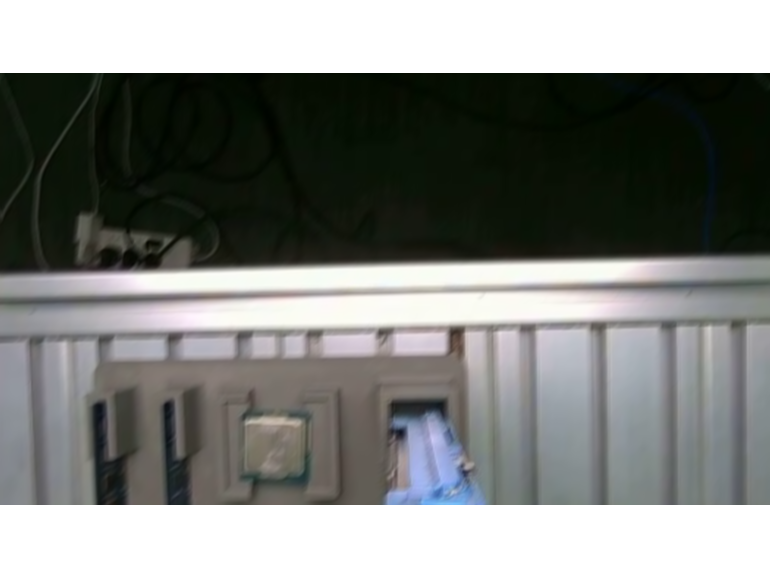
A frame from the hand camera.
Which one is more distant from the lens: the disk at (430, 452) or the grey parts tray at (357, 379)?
grey parts tray
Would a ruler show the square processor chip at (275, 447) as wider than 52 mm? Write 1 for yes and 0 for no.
0
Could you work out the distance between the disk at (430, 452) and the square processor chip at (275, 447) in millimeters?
134
